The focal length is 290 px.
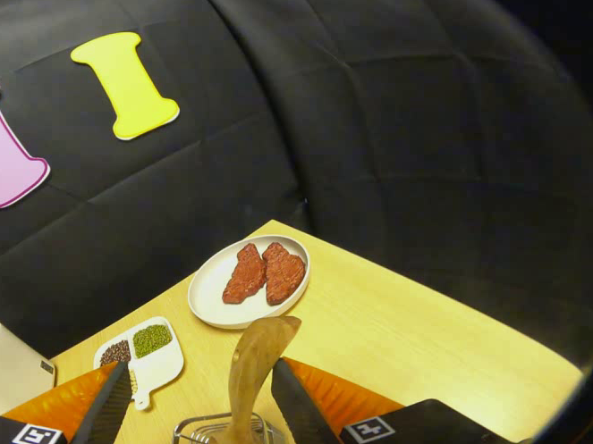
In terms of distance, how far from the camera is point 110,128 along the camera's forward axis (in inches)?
19.14

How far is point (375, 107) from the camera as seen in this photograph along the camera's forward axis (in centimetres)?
67.9

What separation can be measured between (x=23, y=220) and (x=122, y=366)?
52.6cm

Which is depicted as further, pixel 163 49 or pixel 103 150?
pixel 163 49

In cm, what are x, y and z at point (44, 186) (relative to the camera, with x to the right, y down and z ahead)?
(-48.5, -9.5, 39.7)

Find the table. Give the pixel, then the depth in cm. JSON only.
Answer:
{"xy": [427, 340], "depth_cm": 28.3}

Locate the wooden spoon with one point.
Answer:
(249,398)

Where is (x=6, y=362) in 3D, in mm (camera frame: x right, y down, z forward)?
(-418, 252, 210)

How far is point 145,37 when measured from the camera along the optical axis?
1.640ft

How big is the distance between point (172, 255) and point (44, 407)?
0.619 m

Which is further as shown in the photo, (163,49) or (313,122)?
(313,122)

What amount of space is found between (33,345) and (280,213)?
31.68 inches

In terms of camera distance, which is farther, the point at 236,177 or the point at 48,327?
the point at 236,177

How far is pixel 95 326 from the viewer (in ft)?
1.646

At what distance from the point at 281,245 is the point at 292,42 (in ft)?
2.026

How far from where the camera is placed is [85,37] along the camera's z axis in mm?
393

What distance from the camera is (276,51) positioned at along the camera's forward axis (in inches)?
26.43

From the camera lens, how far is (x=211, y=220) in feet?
2.302

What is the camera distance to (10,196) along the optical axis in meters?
0.342
